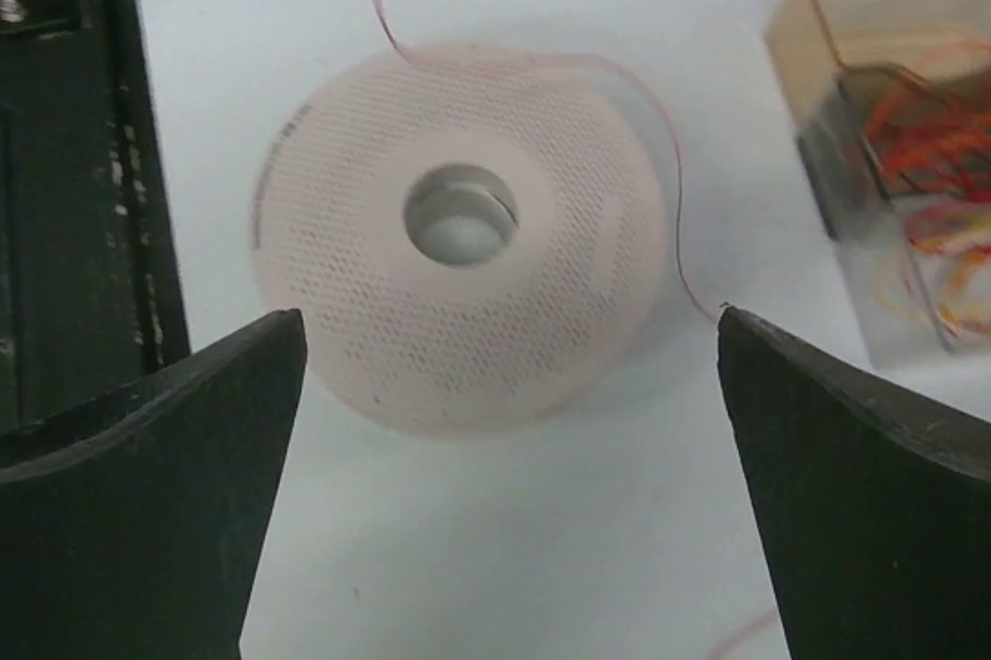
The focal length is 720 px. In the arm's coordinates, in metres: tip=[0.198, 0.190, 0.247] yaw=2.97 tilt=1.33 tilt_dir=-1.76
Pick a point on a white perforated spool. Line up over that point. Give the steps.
White perforated spool: at (436, 348)
Where the gripper would land: (468, 472)
Error right in the picture ≈ -0.019 m
Error up in the picture ≈ 0.044 m
Picture right, in the arm's axes = (cos(yaw), sin(yaw)) = (cos(2.97), sin(2.97)) = (-0.985, 0.171)
Picture up, in the arm's axes = (-sin(yaw), cos(yaw)) = (-0.171, -0.985)
Move = error right × picture right + error up × picture up = -0.019 × (-0.985, 0.171) + 0.044 × (-0.171, -0.985) = (0.011, -0.047) m
New position = tip + move = (0.198, 0.190) + (0.011, -0.047) = (0.209, 0.143) m
Distance to move = √(0.011² + (-0.047)²) = 0.048 m
Already lined up (within 0.02 m)? 0.048 ≥ 0.02, so no
